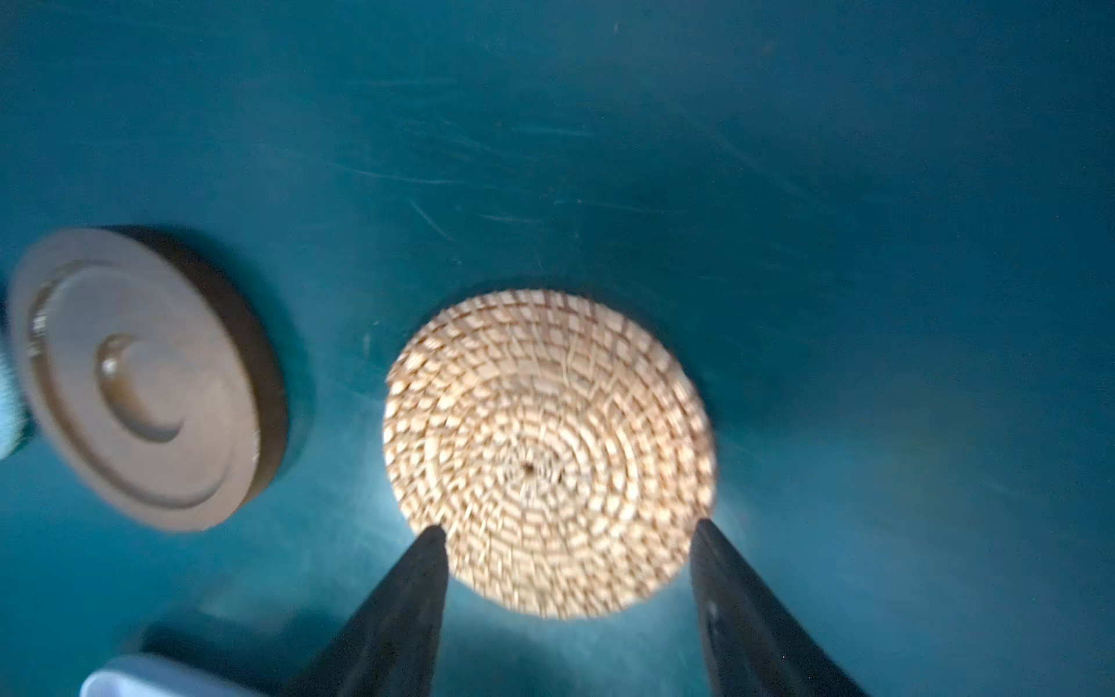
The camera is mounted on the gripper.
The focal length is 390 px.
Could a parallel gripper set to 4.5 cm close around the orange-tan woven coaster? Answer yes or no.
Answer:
no
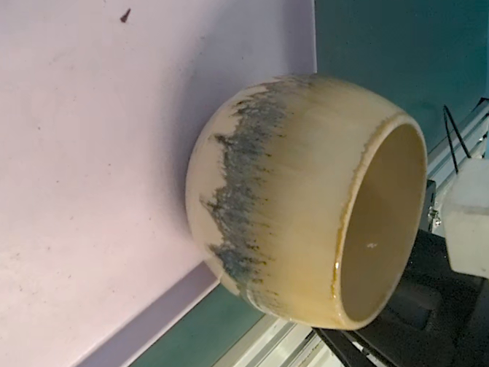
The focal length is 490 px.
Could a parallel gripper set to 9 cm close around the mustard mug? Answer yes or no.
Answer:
no
